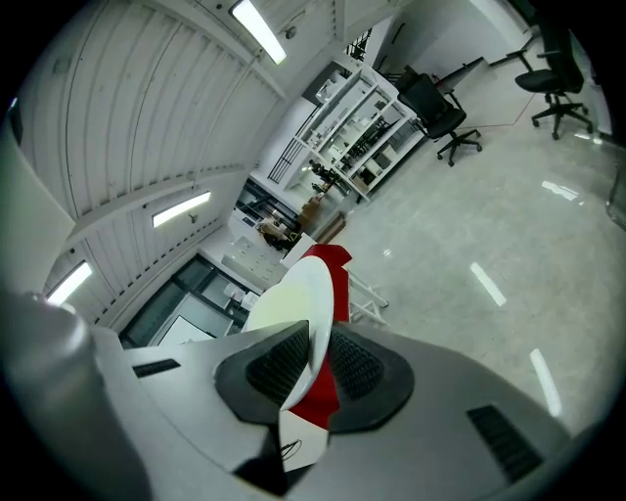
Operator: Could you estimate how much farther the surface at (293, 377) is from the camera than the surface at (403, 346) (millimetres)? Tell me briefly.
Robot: 26 millimetres, approximately.
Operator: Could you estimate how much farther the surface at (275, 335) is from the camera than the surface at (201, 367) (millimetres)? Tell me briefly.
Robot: 36 millimetres, approximately.
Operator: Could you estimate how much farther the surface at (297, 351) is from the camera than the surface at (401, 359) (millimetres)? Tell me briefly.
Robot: 38 millimetres, approximately.
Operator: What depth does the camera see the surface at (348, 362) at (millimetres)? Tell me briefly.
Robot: Around 79 millimetres.
